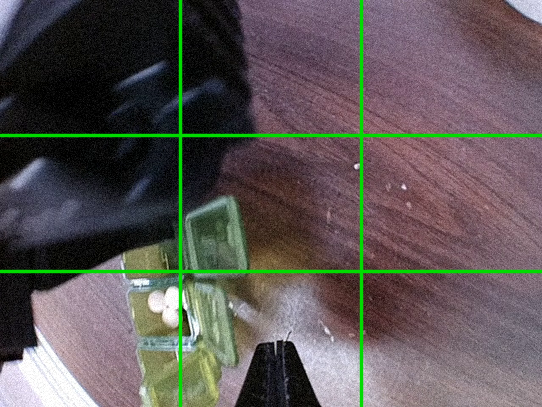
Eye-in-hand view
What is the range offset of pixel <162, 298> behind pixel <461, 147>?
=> Pixel <162, 298> sits 0.022 meters further back.
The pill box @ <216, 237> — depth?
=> Depth: 0.106 meters.
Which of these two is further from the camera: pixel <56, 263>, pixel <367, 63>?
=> Pixel <367, 63> is further away.
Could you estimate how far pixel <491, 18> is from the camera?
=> I'd estimate 0.097 meters.
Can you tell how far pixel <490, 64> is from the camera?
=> Its depth is about 0.099 meters.
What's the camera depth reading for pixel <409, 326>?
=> Looks like 0.110 meters.
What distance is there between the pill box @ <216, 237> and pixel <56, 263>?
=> Looks like 0.058 meters.
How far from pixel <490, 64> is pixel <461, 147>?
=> Straight line: 0.047 meters.
